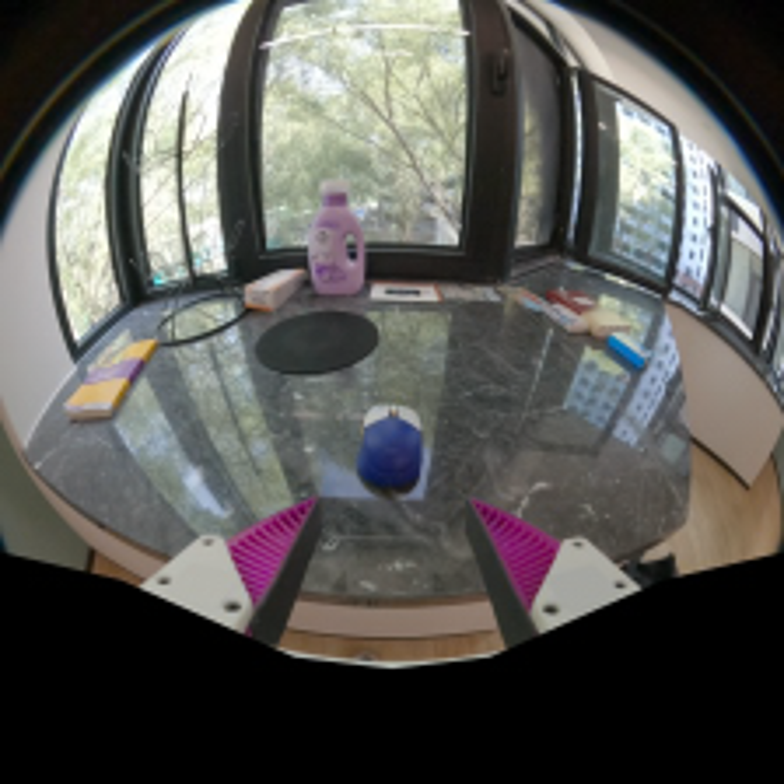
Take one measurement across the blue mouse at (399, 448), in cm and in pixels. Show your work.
True span ≈ 5.7 cm
Edges: (362, 448), (421, 448)
Span in the image = 421 - 362 = 59 px
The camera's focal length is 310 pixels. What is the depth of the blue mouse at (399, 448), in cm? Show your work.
Depth = focal length · true span / span in the image = 310 · 5.7 / 59 = 29.9 cm
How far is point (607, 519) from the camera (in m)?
0.242
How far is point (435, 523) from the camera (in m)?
0.258
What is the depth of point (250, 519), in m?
0.249
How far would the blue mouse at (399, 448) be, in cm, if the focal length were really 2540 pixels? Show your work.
Depth = focal length · true span / span in the image = 2540 · 5.7 / 59 = 245.4 cm
